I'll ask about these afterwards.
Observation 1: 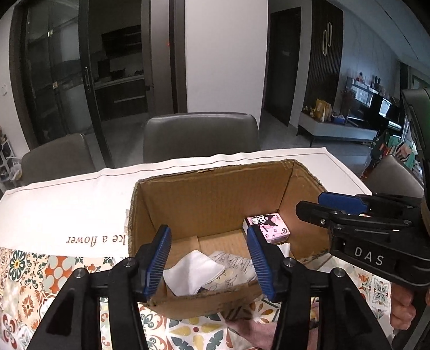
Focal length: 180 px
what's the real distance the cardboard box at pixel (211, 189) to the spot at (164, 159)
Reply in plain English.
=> Around 34.0 cm.
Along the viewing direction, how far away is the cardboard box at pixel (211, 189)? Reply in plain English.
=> I'd estimate 23.8 cm.
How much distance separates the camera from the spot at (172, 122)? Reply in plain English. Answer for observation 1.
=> Depth: 51.5 cm.
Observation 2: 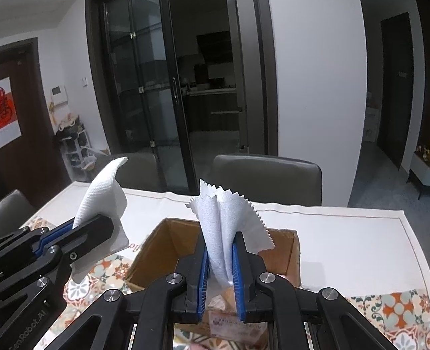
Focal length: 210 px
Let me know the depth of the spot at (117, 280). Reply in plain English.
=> The spot at (117, 280) sits about 39.5 cm away.
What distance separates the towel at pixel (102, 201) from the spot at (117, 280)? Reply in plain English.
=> Best guess: 38.4 cm.
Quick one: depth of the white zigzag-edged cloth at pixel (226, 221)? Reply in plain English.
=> The white zigzag-edged cloth at pixel (226, 221) sits about 10.8 cm away.
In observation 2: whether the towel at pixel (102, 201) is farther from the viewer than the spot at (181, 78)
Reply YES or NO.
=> NO.
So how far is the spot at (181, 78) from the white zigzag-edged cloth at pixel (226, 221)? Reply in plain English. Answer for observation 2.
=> Just about 395.1 cm.
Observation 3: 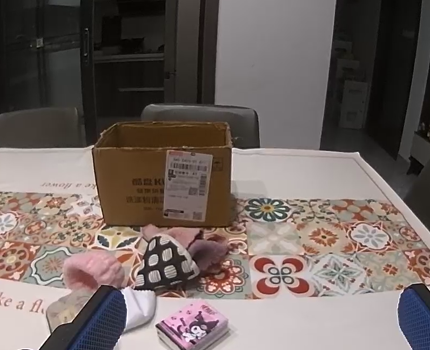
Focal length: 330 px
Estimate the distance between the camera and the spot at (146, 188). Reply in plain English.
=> Maybe 55.0 cm.
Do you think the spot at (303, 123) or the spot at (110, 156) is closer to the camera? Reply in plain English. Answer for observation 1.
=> the spot at (110, 156)
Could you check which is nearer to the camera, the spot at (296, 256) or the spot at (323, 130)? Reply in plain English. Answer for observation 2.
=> the spot at (296, 256)
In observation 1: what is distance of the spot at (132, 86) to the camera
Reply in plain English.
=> Roughly 253.9 cm.
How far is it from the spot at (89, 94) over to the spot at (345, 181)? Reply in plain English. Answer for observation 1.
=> About 160.4 cm.
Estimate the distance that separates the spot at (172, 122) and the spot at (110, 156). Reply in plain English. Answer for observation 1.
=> 119.1 cm
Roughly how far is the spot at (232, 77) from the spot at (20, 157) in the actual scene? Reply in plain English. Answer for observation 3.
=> 110.6 cm
